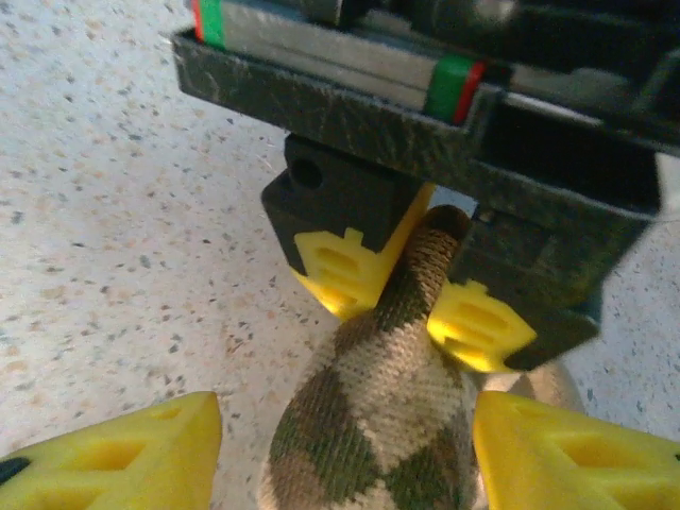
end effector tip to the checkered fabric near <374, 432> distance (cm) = 0.7
